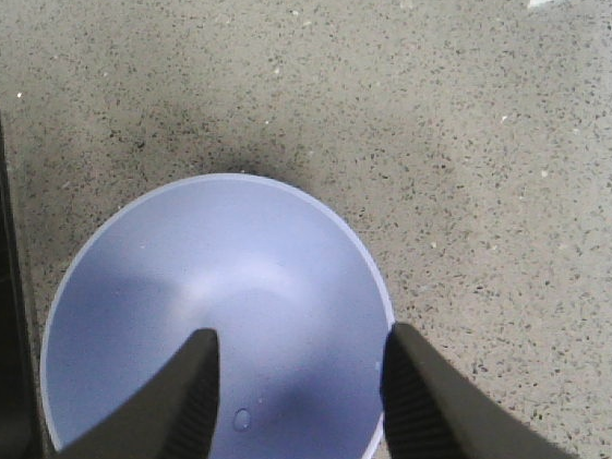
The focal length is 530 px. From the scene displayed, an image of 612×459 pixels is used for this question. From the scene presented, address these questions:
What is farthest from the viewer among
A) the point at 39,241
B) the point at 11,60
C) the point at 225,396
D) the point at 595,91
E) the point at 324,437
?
the point at 11,60

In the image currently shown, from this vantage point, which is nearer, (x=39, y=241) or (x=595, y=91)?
(x=595, y=91)

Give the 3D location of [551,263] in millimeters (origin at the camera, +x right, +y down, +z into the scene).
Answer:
(130, 18, 285)

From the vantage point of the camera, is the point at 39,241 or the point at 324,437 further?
the point at 39,241

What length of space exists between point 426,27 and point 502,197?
0.119m

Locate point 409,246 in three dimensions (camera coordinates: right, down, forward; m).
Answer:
(0.058, 0.010, 0.297)

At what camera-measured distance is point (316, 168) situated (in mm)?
317

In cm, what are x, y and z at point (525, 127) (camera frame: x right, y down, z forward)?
(12.5, -5.9, 30.6)

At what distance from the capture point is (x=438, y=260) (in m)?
0.293

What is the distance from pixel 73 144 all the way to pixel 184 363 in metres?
0.293

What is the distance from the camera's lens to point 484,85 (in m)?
0.316

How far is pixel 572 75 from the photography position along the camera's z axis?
12.19 inches

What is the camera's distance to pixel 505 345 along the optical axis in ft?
0.913

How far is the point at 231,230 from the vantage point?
0.288m

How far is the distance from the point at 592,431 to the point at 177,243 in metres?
0.230

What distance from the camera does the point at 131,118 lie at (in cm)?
34.6

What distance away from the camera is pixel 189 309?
298 millimetres

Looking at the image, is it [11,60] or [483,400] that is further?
[11,60]

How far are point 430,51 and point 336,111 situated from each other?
0.069 m

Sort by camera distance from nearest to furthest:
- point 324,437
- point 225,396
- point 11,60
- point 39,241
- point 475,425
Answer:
1. point 475,425
2. point 324,437
3. point 225,396
4. point 39,241
5. point 11,60

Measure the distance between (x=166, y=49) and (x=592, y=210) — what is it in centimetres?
27.9

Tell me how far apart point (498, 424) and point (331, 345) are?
0.633 feet

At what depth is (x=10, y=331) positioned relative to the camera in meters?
0.317
